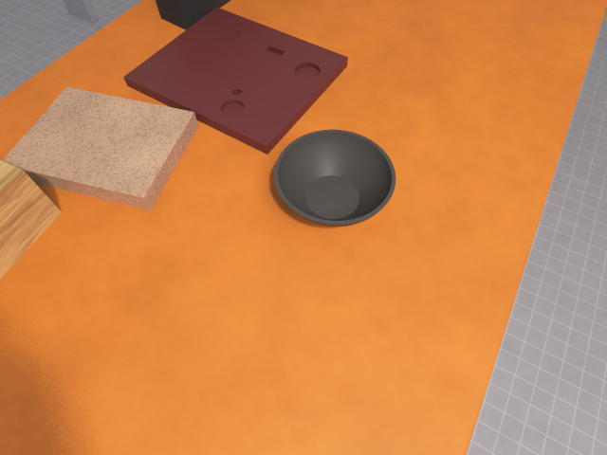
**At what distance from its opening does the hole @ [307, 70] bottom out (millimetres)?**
Around 6 mm

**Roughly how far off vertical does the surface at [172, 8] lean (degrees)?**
Around 0°

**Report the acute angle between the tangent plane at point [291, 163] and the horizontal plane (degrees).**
Around 58°

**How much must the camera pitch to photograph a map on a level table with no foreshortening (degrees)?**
Around 32°

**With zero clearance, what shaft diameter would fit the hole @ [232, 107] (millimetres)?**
Around 25 mm

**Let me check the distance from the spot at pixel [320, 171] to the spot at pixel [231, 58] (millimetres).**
Around 200 mm

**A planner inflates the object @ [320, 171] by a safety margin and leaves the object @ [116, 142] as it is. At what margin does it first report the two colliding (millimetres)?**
Around 111 mm

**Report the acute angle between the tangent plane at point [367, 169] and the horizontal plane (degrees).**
Around 52°

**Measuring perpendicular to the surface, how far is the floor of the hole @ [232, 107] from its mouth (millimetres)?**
Around 5 mm

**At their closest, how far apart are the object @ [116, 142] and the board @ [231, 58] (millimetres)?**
Around 7 mm

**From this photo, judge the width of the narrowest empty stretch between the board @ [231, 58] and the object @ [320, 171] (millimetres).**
Around 43 mm

